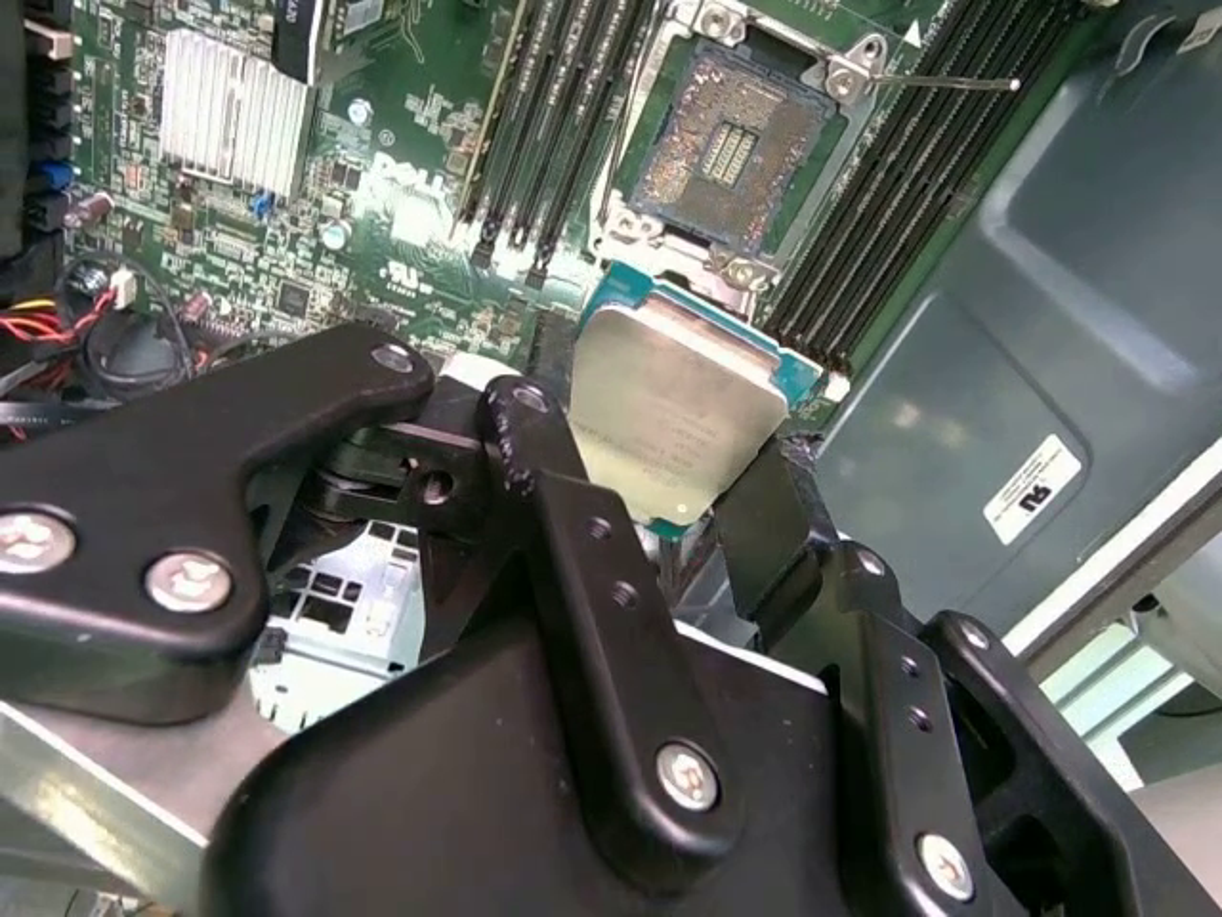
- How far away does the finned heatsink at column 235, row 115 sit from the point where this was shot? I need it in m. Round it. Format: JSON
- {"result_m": 0.25}
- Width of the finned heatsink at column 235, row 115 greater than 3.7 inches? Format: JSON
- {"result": false}
